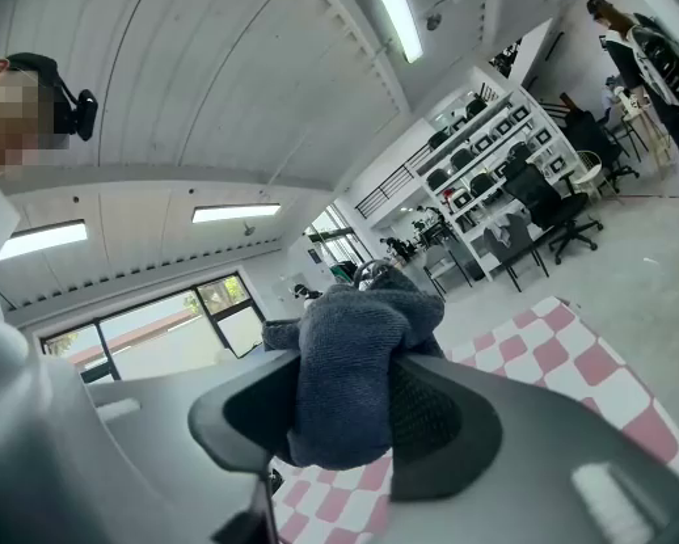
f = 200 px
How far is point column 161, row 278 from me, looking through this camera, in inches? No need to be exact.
98
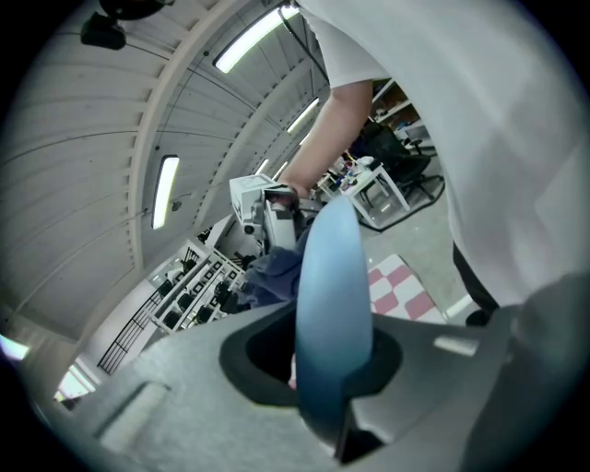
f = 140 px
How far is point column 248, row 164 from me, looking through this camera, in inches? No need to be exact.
150
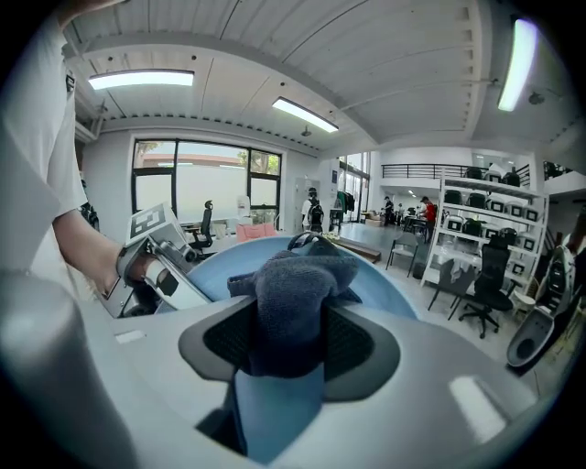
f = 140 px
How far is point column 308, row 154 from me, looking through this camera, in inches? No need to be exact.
149
